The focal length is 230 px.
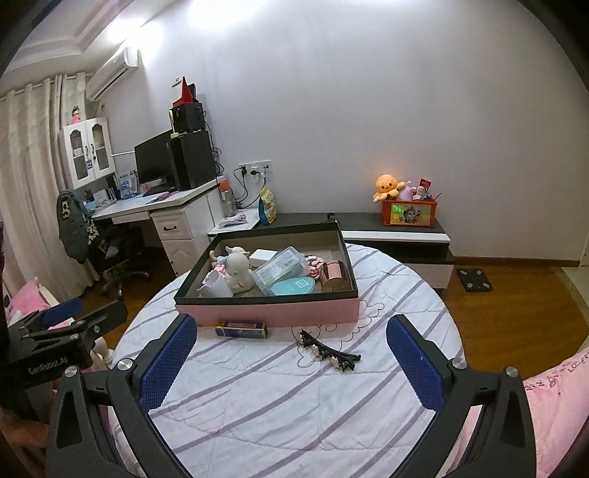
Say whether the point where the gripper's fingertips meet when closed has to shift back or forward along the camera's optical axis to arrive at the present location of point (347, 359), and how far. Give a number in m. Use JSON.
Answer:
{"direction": "forward", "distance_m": 0.120}

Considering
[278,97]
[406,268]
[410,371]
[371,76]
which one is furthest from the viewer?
[278,97]

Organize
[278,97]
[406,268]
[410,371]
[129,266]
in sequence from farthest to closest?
[129,266]
[278,97]
[406,268]
[410,371]

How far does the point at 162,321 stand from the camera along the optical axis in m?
0.350

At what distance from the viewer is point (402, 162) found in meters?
1.235

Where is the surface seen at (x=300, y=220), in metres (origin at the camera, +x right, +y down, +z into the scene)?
(0.068, -0.210, 1.472)

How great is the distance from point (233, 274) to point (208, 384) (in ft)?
0.617

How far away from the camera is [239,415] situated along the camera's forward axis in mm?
206

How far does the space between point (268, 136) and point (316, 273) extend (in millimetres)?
1285

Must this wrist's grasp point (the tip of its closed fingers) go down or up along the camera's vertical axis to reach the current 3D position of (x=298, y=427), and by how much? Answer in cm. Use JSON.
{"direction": "down", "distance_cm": 14.9}

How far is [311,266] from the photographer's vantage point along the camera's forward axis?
408mm

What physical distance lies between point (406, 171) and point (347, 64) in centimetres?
78.2

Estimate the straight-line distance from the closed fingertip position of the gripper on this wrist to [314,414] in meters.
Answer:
0.159

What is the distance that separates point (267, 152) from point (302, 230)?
1.143 m

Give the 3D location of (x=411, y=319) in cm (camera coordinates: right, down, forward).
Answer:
(17.9, 9.9, 29.3)

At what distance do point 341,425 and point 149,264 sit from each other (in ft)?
7.907

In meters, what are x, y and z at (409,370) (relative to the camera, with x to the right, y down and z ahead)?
(0.051, 0.051, 0.078)

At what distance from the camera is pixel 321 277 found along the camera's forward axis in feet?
1.197

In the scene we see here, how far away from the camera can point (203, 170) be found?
1.400 metres

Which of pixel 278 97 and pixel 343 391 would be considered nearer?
pixel 343 391

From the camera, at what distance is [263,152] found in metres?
1.444

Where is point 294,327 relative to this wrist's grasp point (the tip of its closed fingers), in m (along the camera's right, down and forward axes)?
(0.005, 0.074, 0.194)

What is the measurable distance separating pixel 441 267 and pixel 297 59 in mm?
1540

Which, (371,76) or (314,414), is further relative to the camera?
(371,76)

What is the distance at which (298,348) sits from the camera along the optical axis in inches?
11.40

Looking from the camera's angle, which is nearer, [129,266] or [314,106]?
[314,106]

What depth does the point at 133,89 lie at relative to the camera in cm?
134.6
